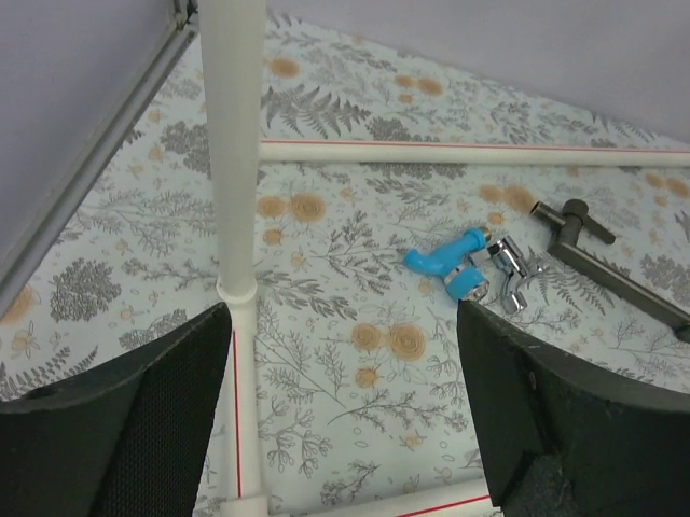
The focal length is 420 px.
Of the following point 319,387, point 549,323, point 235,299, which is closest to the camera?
point 235,299

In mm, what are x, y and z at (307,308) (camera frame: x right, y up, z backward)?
(-42, -48, -411)

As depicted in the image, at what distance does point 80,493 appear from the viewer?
0.067m

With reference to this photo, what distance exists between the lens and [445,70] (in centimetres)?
65.4

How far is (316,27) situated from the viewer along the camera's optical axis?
641 millimetres

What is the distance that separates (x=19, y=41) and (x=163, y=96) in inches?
5.83

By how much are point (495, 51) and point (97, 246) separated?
0.599 meters

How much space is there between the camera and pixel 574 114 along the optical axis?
667 mm

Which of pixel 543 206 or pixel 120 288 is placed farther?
pixel 543 206

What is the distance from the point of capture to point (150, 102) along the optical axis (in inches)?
19.69

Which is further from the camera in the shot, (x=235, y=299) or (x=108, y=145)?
(x=108, y=145)

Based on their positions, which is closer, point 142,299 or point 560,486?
point 560,486

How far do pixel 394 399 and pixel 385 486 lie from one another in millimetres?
72

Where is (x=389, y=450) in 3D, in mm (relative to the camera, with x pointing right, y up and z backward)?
(33, -165, -362)

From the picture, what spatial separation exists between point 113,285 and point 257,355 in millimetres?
147

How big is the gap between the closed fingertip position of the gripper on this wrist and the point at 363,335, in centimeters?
26.6

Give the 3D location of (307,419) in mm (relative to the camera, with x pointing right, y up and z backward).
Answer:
(-37, -137, -361)

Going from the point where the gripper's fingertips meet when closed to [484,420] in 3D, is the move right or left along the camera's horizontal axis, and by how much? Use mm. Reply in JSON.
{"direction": "right", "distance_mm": 40}

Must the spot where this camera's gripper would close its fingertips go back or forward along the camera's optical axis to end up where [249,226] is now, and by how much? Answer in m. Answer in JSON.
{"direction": "forward", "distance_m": 0.128}

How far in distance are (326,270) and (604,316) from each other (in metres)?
0.324

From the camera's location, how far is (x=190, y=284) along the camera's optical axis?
1.309ft

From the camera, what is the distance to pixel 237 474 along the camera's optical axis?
30.6cm

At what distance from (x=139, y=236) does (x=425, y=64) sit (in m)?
0.490

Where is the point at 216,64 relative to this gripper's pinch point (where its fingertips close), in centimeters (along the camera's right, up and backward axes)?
(-5.3, 10.0, -2.2)

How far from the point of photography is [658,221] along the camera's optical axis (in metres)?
0.582

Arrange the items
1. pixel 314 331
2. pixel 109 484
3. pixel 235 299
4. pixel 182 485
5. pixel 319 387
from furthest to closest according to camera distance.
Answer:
1. pixel 314 331
2. pixel 319 387
3. pixel 235 299
4. pixel 182 485
5. pixel 109 484

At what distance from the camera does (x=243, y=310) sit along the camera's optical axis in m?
0.358
